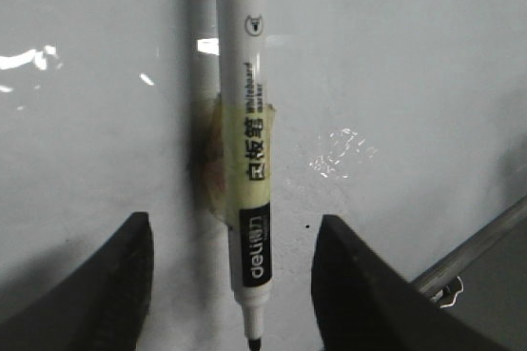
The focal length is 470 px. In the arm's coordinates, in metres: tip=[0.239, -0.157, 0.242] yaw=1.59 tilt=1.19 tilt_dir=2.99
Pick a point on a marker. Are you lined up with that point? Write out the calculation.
Marker: at (247, 162)
Going straight down, the gripper lands at: (150, 341)
Gap right in the image ≈ 0.008 m
Gap up in the image ≈ 0.036 m
Image right, in the arm's axes = (cos(yaw), sin(yaw)) = (cos(1.59), sin(1.59)) = (-0.019, 1.000)
Image up, in the arm's axes = (-sin(yaw), cos(yaw)) = (-1.000, -0.019)
Move = gap right × image right + gap up × image up = 0.008 × (-0.019, 1.000) + 0.036 × (-1.000, -0.019) = (-0.036, 0.007) m
New position = tip + move = (0.239, -0.157) + (-0.036, 0.007) = (0.203, -0.150) m
Distance to move = √((-0.036)² + 0.007²) = 0.037 m
Lined up (within 0.02 m)? 0.037 ≥ 0.02, so no
